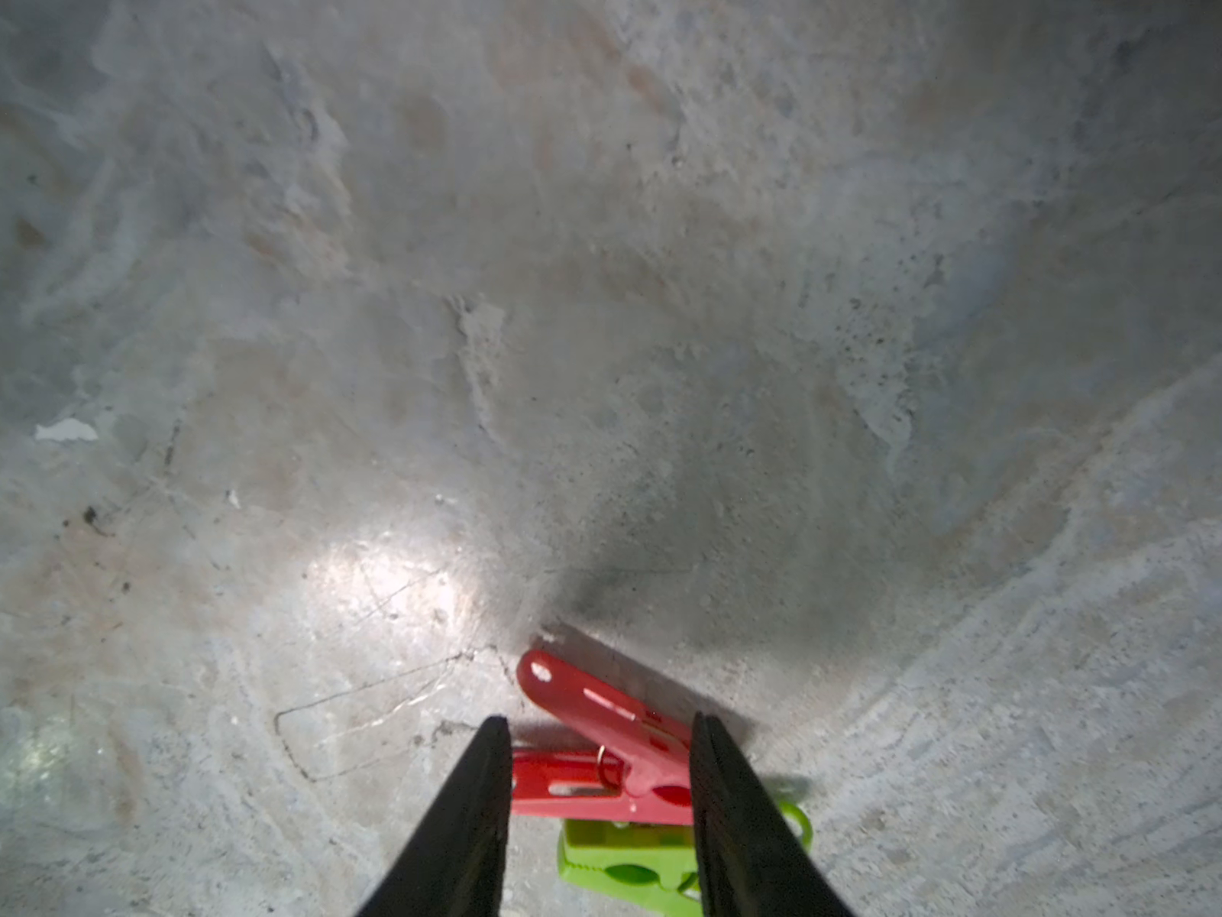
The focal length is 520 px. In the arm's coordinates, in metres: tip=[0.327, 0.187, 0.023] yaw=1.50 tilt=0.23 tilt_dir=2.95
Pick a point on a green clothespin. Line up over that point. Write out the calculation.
Green clothespin: at (622, 866)
Going straight down, the gripper lands at: (585, 704)
Error right in the image ≈ 0.009 m
Error up in the image ≈ -0.041 m
Image right, in the arm's axes = (cos(yaw), sin(yaw)) = (cos(1.50), sin(1.50)) = (0.071, 0.997)
Image up, in the arm's axes = (-sin(yaw), cos(yaw)) = (-0.997, 0.071)
Move = error right * image right + error up * image up = 0.009 * (0.071, 0.997) + (-0.041) * (-0.997, 0.071) = (0.042, 0.006) m
Goal = tip + move = (0.327, 0.187) + (0.042, 0.006) = (0.369, 0.193) m
Length of the move = sqrt(0.042^2 + 0.006^2) = 0.042 m
Lined up before the move (within 0.02 m)? 0.042 >= 0.02, so no
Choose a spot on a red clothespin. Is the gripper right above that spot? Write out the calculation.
Red clothespin: at (596, 787)
Going straight down, the gripper lands at: (585, 704)
Error right in the image ≈ 0.003 m
Error up in the image ≈ -0.021 m
Image right, in the arm's axes = (cos(yaw), sin(yaw)) = (cos(1.50), sin(1.50)) = (0.071, 0.997)
Image up, in the arm's axes = (-sin(yaw), cos(yaw)) = (-0.997, 0.071)
Move = error right * image right + error up * image up = 0.003 * (0.071, 0.997) + (-0.021) * (-0.997, 0.071) = (0.021, 0.002) m
Goal = tip + move = (0.327, 0.187) + (0.021, 0.002) = (0.348, 0.189) m
Length of the move = sqrt(0.021^2 + 0.002^2) = 0.021 m
Lined up (within 0.02 m)? 0.021 >= 0.02, so no
